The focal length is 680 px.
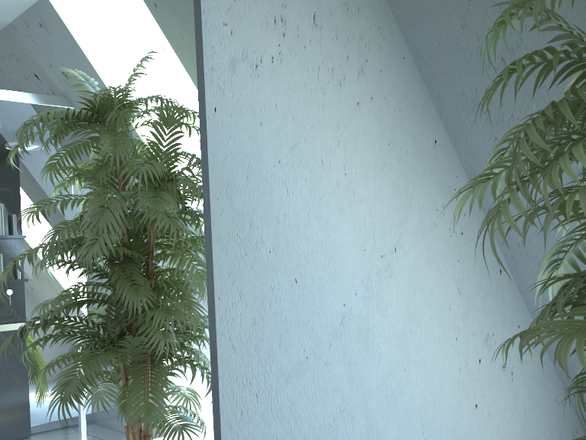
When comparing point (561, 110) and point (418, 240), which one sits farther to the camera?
point (418, 240)

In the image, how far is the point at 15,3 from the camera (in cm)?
146

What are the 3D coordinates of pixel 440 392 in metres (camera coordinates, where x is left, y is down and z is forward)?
(-0.51, 0.60, 2.36)

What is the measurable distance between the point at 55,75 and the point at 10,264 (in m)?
0.43

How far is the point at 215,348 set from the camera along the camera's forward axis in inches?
68.2

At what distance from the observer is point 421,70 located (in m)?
2.39

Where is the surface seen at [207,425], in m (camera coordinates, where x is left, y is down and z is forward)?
(0.22, 0.53, 1.71)

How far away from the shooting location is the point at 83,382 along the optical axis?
1492 millimetres

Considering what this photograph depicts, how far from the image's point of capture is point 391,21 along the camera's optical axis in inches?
90.9

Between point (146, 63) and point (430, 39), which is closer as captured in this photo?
point (146, 63)

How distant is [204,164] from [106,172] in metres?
0.28

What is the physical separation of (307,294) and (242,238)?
0.28 meters

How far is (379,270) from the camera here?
218cm

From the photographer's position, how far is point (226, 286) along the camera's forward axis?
1.76 m

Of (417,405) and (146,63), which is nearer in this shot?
(146,63)

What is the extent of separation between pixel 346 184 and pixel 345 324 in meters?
0.43

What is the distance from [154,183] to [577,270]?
102 centimetres

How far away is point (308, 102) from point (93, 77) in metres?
0.68

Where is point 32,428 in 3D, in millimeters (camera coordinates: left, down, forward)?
(551, 442, 1406)

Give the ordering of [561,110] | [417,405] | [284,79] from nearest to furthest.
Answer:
[561,110] → [284,79] → [417,405]

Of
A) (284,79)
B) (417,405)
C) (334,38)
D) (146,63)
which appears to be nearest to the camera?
(146,63)

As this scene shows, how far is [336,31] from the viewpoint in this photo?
212 cm

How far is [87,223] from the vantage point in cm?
153
